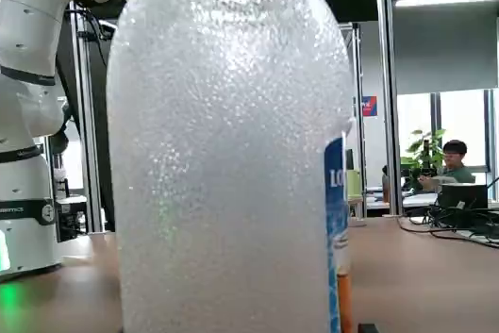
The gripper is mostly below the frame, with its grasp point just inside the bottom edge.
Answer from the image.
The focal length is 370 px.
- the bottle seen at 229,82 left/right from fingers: Left 4 mm.
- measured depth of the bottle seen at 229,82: 102 mm.
